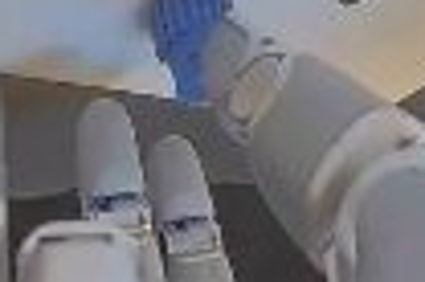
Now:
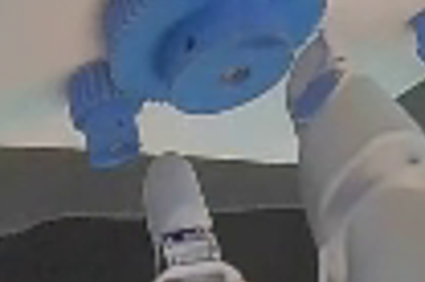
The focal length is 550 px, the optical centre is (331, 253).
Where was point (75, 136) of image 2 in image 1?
[157, 71]
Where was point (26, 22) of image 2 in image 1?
out of view
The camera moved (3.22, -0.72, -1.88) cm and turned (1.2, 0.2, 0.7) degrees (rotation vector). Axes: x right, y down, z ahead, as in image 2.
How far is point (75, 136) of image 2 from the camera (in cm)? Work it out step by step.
Same point in image 1: (157, 71)
Lens distortion: too large to triangulate
Estimated depth ≈ 18.5 cm
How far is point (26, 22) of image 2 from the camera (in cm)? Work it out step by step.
Same point in image 1: out of view, so can't triangulate
Estimated depth ≈ 12.1 cm
